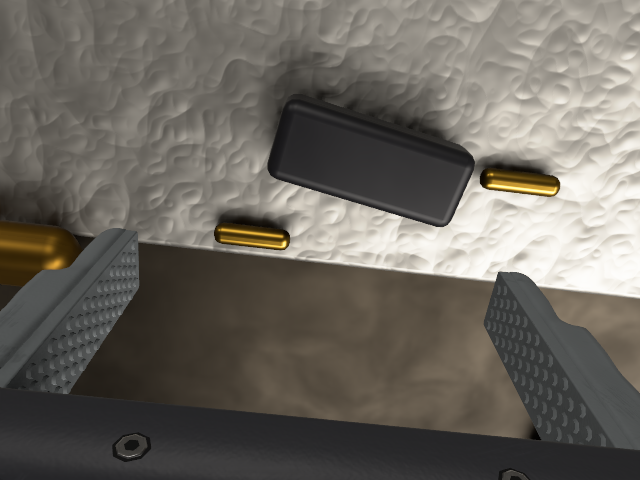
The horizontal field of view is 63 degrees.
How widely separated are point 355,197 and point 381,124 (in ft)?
0.149

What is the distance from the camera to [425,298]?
1.305 ft

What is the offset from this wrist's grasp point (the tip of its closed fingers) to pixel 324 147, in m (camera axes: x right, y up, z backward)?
(0.004, 0.066, -0.138)

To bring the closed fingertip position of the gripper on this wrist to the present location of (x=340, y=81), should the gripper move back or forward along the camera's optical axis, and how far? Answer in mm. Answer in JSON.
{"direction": "forward", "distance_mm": 157}

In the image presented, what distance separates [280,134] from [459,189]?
11.1 centimetres

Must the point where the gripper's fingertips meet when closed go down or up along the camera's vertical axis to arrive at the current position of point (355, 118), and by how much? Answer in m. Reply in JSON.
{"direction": "up", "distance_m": 0.082}

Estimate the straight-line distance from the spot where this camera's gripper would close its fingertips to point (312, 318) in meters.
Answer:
0.248

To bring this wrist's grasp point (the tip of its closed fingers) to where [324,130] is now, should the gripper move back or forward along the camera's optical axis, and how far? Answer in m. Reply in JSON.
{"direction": "forward", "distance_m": 0.134}

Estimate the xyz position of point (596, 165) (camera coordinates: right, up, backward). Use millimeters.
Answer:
(181, 49, -340)

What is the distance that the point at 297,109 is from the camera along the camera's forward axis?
0.294m

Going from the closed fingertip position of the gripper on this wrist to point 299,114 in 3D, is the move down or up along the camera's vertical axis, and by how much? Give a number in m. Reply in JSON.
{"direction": "up", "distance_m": 0.083}

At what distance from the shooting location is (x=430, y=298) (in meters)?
0.398

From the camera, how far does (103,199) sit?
1.157 feet

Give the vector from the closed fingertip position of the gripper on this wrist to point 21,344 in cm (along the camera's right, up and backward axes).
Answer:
(-5.8, -0.8, 6.1)

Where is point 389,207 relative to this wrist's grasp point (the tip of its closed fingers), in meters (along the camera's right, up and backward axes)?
(0.043, 0.032, -0.153)

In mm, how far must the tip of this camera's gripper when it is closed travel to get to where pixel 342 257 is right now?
206

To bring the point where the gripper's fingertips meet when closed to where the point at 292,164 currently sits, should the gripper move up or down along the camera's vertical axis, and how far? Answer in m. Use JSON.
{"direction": "up", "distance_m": 0.057}

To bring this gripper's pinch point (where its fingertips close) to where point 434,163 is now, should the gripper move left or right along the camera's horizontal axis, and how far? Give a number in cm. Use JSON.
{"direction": "right", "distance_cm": 6.8}

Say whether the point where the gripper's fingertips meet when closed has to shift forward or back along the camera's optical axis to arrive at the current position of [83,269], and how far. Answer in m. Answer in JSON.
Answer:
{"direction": "back", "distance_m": 0.033}

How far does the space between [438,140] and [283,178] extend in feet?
0.318
